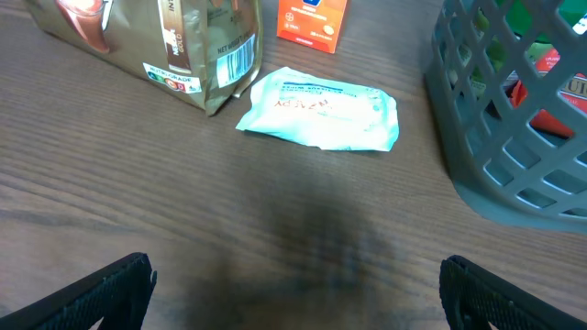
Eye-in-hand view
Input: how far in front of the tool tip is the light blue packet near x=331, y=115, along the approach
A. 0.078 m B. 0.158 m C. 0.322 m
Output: B.
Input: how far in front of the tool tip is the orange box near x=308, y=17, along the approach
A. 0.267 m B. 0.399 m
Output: A.
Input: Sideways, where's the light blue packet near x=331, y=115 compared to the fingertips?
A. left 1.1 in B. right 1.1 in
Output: B.
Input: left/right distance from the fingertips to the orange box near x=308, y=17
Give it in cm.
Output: Right 1.3 cm.
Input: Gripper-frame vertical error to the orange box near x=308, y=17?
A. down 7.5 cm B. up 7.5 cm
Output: B.
